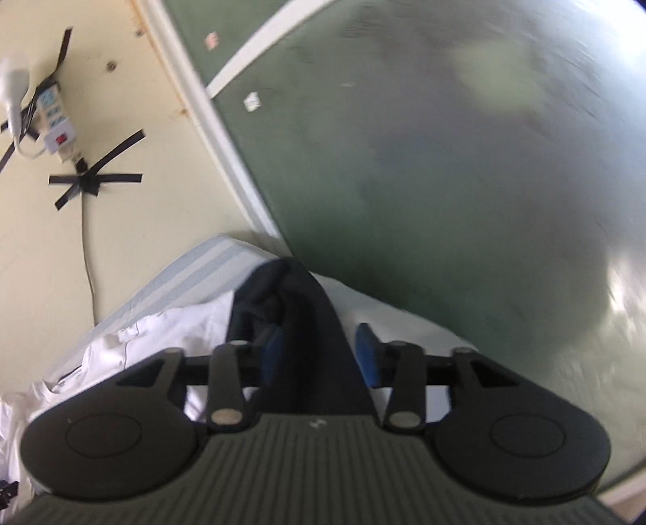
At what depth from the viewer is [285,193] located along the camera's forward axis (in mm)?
439

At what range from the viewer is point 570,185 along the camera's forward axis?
0.128m

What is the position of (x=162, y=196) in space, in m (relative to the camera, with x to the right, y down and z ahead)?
(-0.298, -0.135, 0.505)

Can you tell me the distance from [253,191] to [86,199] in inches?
12.77

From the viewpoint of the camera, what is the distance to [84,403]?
0.050 meters

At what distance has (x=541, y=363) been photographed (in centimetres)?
21.3

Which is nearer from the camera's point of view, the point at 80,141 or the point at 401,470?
the point at 401,470

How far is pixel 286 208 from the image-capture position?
1.535 feet

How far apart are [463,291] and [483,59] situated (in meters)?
0.197

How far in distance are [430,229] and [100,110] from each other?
57.2 cm

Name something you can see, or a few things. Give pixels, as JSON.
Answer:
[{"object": "dark navy garment", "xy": [319, 323]}]

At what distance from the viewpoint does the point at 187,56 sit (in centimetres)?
39.6

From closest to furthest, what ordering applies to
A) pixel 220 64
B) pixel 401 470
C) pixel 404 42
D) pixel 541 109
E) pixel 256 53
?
pixel 401 470 < pixel 541 109 < pixel 404 42 < pixel 256 53 < pixel 220 64

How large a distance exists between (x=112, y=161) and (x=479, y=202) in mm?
566

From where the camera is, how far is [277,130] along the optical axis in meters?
0.350

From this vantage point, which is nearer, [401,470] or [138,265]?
[401,470]

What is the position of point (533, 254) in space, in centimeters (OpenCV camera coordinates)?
(15.3, -0.9, 17.6)

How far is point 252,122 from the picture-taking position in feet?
1.262
